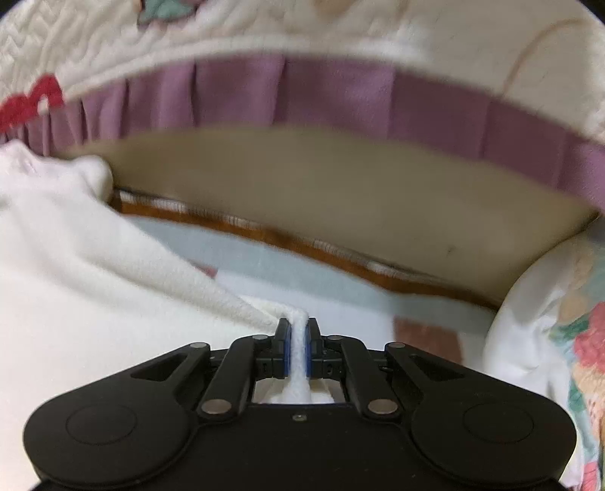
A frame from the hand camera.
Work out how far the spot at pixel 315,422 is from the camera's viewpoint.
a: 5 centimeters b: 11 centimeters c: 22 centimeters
a
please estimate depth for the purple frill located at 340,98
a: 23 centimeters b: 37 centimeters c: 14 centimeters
c
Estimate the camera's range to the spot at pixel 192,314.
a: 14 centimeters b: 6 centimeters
a
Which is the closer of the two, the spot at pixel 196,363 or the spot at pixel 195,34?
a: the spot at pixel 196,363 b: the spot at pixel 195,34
a
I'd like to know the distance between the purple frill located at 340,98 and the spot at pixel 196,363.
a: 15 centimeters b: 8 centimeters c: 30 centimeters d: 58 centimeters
a
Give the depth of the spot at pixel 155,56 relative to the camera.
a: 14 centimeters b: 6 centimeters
a
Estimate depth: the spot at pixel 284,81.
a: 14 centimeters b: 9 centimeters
a
